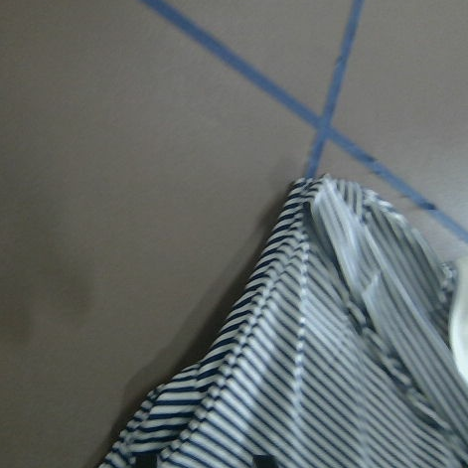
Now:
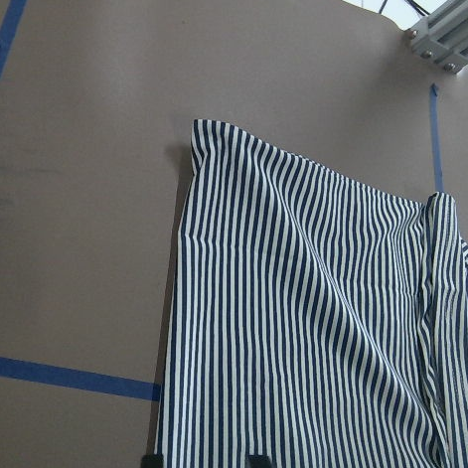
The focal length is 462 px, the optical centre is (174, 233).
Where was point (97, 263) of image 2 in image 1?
out of view
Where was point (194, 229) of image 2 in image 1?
out of view
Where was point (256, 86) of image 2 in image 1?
out of view
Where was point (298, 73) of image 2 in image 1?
out of view
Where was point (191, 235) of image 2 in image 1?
out of view
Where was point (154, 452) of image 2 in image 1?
out of view
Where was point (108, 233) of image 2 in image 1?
out of view
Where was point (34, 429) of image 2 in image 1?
out of view
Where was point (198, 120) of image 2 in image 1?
out of view
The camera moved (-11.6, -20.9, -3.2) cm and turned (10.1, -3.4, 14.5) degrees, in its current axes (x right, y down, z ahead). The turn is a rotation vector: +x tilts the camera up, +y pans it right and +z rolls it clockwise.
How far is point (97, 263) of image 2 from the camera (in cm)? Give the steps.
Match in image 1: out of view, so can't triangulate
Estimated depth ≈ 28.8 cm
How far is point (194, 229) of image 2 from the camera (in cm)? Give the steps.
Match in image 1: out of view, so can't triangulate
Estimated depth ≈ 32.1 cm
